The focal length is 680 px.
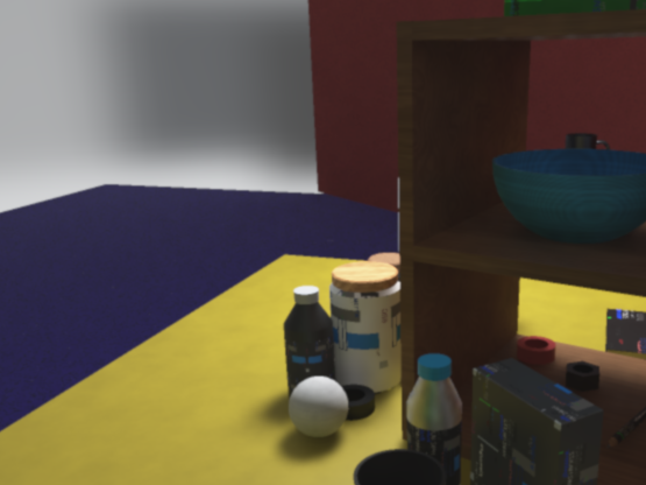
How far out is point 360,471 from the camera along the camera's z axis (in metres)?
0.537

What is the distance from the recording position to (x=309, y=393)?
0.730 metres

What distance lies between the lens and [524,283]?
3.985 feet

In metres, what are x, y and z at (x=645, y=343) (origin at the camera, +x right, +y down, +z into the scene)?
(0.453, 0.141, 0.917)

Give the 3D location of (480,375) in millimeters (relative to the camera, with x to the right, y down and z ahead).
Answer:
(119, 100, 501)

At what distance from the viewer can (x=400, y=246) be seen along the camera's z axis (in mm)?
679

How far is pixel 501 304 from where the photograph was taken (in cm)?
89.0

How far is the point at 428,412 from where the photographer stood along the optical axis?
0.594 metres

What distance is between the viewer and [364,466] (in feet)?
1.785

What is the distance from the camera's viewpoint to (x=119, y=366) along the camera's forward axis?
966 mm

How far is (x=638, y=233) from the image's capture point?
2.218 feet
